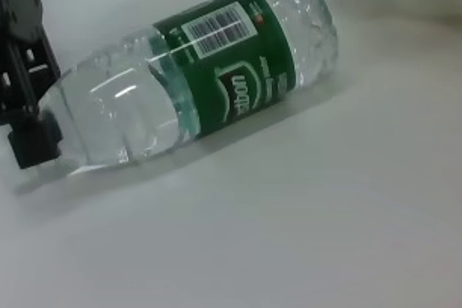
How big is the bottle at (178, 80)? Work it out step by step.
Real span ≈ 14.6 cm
Endpoints: (61, 130), (329, 16)
Span in pixels = sqrt((329 - 61)^2 + (130 - 16)^2) = 291 px
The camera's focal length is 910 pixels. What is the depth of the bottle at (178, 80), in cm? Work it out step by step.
Distance from the camera = focal length * real span / span in pixels = 910 * 14.6 / 291 = 45.7 cm
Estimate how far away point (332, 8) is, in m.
0.535
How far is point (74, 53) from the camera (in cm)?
55.7
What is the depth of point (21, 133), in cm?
42.2
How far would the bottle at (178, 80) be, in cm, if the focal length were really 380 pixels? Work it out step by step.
Distance from the camera = focal length * real span / span in pixels = 380 * 14.6 / 291 = 19.1 cm
